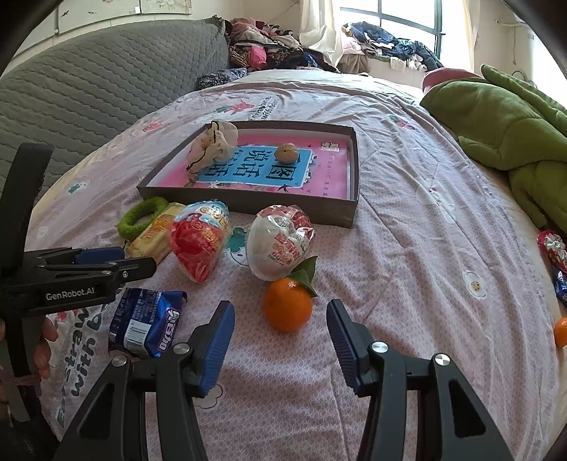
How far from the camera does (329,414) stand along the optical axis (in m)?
0.106

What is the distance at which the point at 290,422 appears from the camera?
0.104 meters

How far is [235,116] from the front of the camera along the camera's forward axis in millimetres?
494

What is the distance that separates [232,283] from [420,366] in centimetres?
15.4

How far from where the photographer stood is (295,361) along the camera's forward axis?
0.444ft

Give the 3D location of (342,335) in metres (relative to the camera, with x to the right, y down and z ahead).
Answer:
(0.025, 0.044, 0.084)

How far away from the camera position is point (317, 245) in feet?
0.697

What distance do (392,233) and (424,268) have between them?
5.3 cm

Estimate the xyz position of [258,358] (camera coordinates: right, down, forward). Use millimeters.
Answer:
(-18, 90, 137)

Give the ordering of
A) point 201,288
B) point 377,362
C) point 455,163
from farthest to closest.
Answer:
point 455,163 > point 201,288 > point 377,362

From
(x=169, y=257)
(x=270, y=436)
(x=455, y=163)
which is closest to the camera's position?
(x=270, y=436)

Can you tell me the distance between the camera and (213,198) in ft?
0.816

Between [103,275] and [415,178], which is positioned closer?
[103,275]

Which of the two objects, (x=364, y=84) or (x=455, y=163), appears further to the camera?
(x=364, y=84)

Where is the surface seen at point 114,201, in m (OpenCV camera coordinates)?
(-0.280, -0.055, 0.289)

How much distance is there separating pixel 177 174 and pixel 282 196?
207mm

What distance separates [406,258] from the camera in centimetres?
19.1

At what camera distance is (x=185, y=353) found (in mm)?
67

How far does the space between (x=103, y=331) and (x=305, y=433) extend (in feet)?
0.636

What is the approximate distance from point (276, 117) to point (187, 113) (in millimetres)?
303

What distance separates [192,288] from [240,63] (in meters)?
1.770

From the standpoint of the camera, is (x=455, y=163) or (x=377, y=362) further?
(x=455, y=163)

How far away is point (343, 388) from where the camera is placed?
0.391 ft
